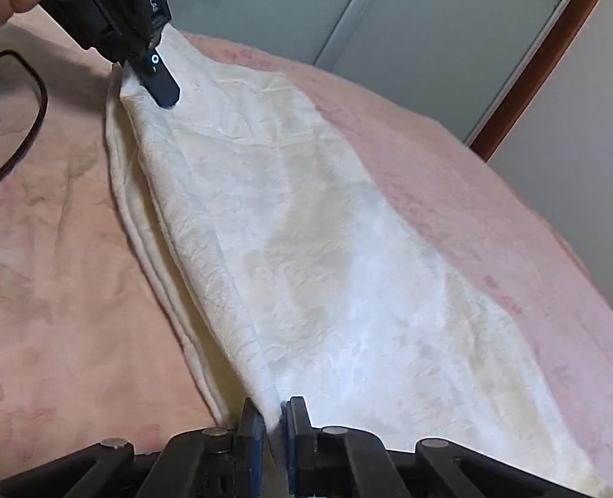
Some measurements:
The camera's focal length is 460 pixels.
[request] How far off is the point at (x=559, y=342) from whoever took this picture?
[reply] Measured from the camera, the point at (x=559, y=342) is 38.5 centimeters away.
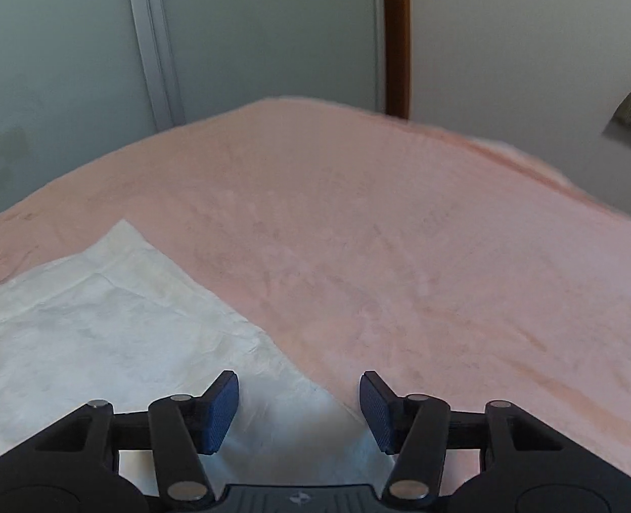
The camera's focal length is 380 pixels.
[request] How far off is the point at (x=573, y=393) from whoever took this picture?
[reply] Measured from the camera, the point at (x=573, y=393) is 14.0 centimeters away.
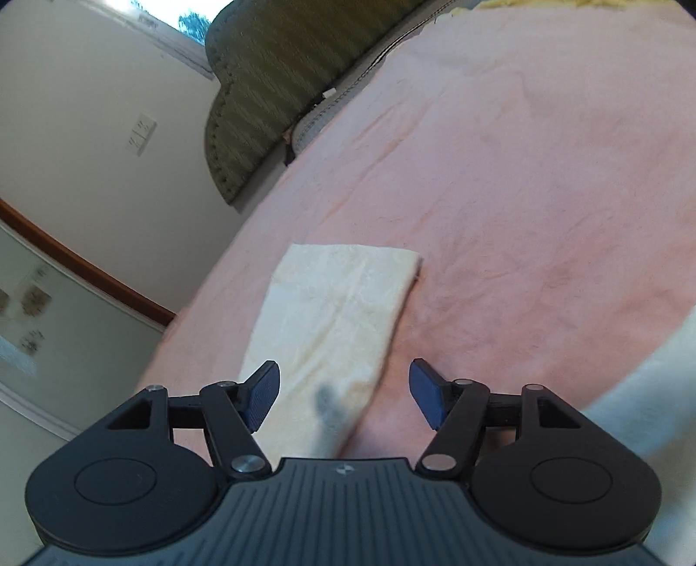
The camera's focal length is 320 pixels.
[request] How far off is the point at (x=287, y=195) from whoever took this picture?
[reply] Measured from the camera, the point at (x=287, y=195) is 51.4 centimeters away.
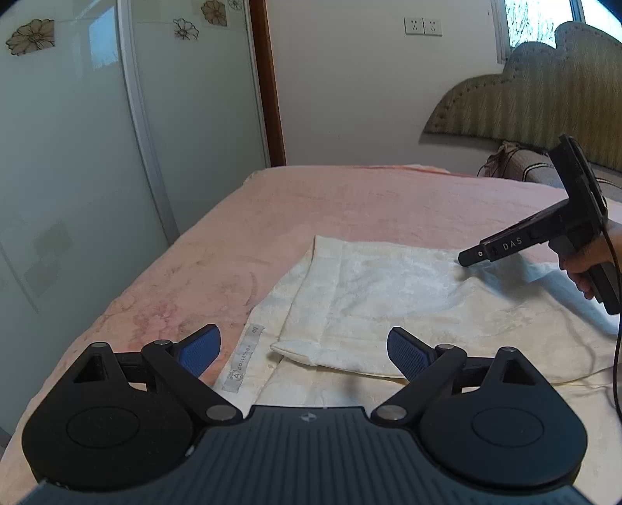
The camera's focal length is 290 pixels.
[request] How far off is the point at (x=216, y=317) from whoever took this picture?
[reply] Measured from the camera, the point at (x=216, y=317) is 28.4 centimeters away.
